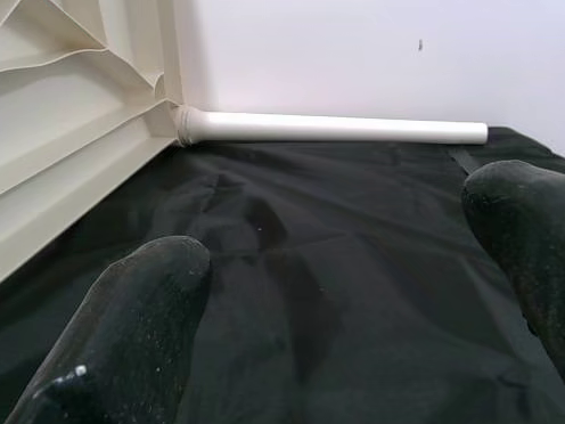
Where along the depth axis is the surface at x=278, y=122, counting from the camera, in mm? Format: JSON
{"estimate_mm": 544}
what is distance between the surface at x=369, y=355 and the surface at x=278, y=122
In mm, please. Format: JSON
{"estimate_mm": 369}
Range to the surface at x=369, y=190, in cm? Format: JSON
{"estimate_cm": 44.1}
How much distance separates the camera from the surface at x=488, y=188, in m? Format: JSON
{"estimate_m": 0.092}
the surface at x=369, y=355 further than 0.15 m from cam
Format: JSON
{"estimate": true}
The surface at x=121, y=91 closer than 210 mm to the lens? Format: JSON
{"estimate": false}
